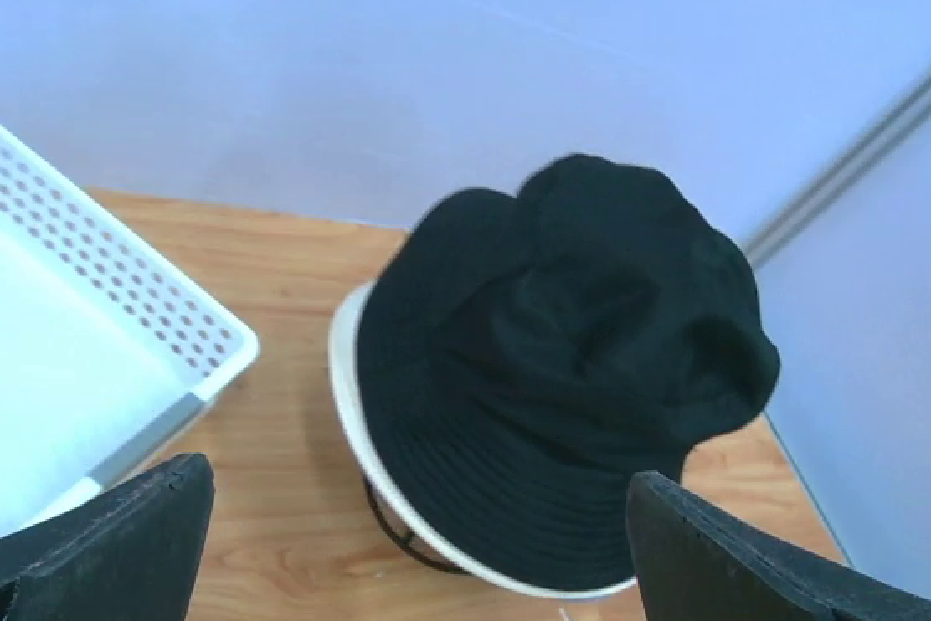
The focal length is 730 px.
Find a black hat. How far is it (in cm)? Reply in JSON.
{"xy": [563, 352], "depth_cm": 33.3}
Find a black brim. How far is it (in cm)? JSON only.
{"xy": [519, 506], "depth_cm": 37.4}
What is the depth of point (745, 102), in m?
0.710
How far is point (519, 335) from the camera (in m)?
0.343
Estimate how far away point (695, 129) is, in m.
0.722
